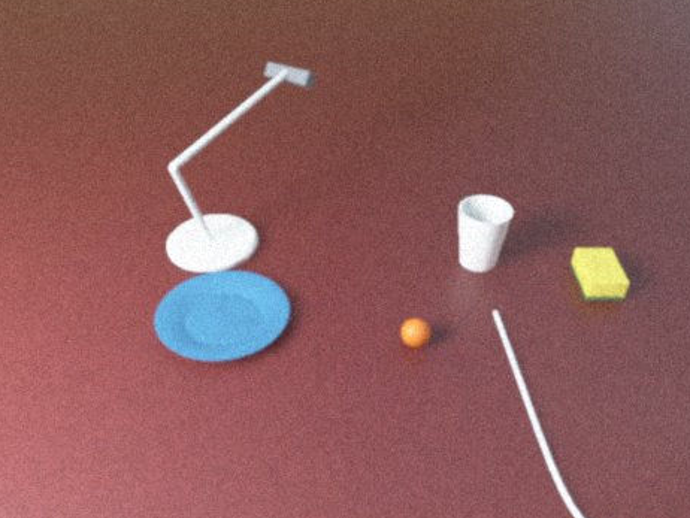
How much distance separates the camera from the cup at (483,235) (cm)? Approx. 103.5cm.
So how far is the plate at (221,315) from the cup at (483,235) (cm)? Approx. 41.8cm.
How far does the camera sit from point (185,267) (cm)? Approx. 108.1cm.
Say the depth of the sponge at (599,273). Use cm. Approx. 102.9cm.
Estimate depth: the plate at (221,315). Use cm. Approx. 99.3cm.
Camera-to-point (651,394) range (cm)? Approx. 88.6cm.
